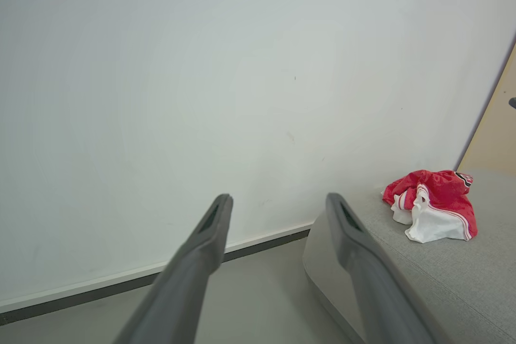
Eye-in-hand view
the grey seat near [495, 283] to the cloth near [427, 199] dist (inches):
6.9
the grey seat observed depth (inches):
14.9
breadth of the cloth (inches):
6.9
